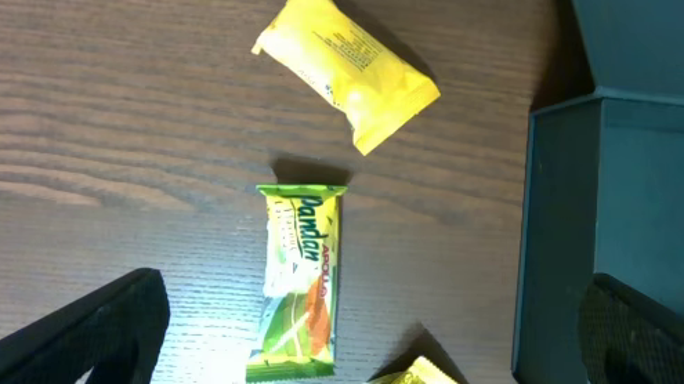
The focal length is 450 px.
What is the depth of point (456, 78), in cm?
31.2
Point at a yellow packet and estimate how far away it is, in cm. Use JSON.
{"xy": [346, 62], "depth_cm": 27.1}
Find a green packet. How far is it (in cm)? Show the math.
Location: (299, 281)
Endpoints: (264, 282), (336, 287)
Size in pixels = sqrt((336 - 264)^2 + (287 - 282)^2) = 72 px
True size ≈ 4.8 cm
Distance = focal length * true size / size in pixels = 450 * 4.8 / 72 = 30.0 cm
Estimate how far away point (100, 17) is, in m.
0.293
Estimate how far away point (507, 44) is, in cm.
31.7
